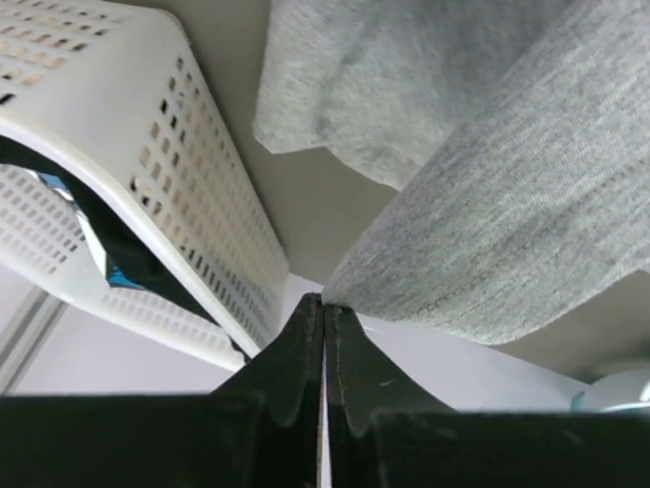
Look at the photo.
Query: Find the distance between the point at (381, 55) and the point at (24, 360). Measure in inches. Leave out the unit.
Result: 19.4
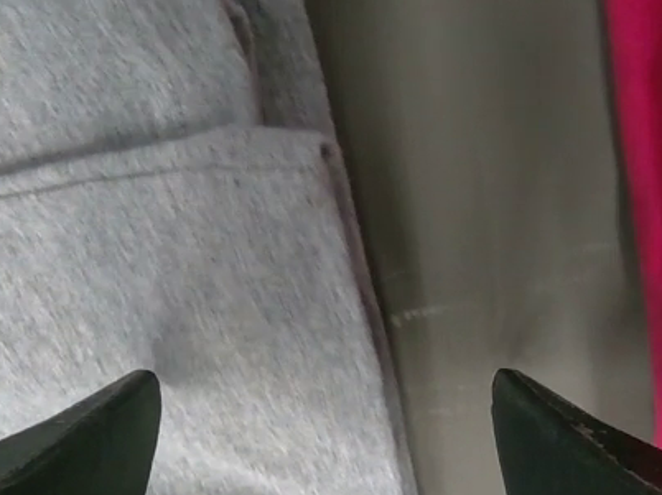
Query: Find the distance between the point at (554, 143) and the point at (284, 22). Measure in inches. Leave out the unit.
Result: 2.1
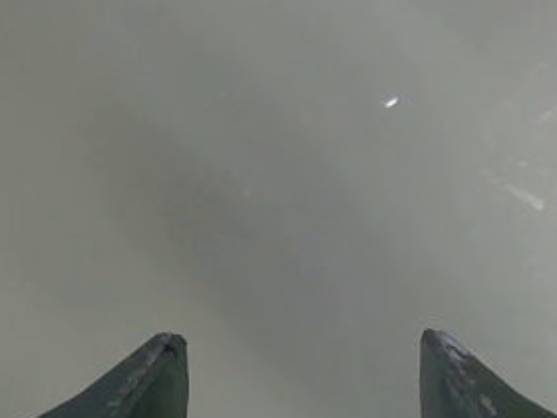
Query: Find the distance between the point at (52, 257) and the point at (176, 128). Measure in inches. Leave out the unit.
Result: 3.4
